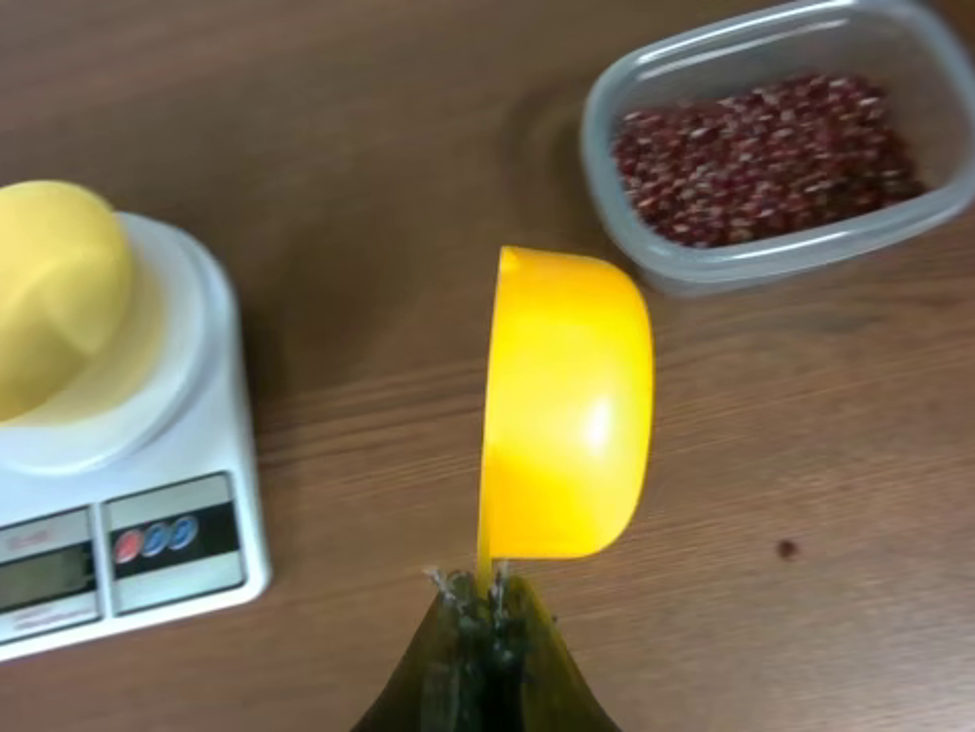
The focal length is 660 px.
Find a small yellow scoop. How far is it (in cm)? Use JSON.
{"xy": [571, 364], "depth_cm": 9.5}
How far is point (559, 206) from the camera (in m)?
0.367
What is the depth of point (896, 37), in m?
0.293
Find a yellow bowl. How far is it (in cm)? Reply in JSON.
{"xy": [7, 303], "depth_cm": 33.6}
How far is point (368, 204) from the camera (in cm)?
38.4
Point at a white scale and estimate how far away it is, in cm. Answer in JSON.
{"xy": [110, 545], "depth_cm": 31.8}
